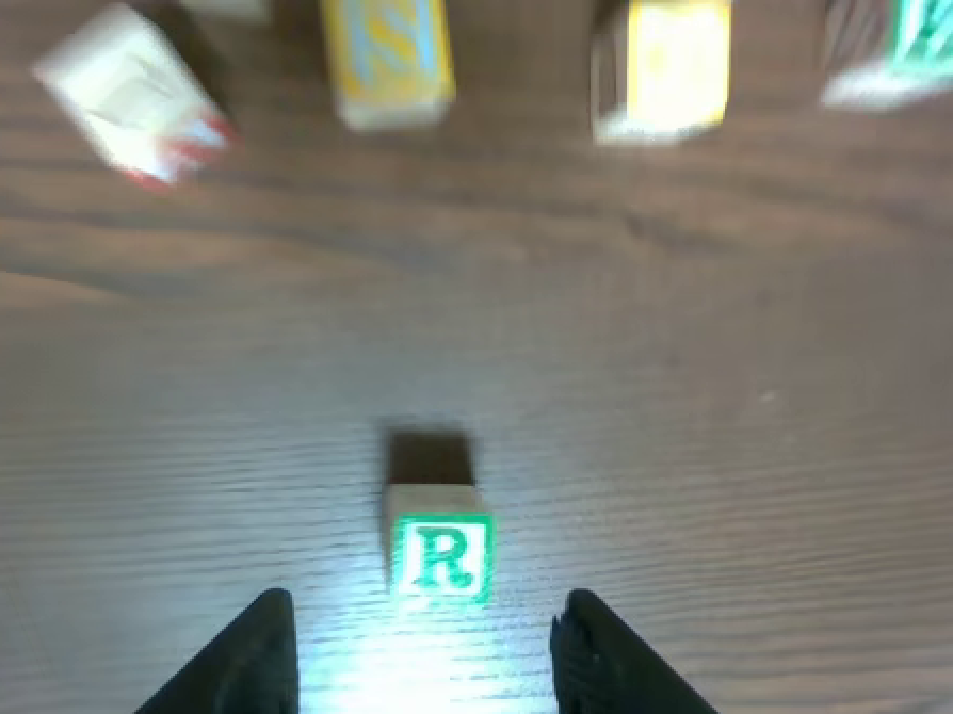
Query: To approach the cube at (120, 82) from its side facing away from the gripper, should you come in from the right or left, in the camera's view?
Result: left
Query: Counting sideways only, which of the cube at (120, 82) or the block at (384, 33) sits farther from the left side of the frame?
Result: the block
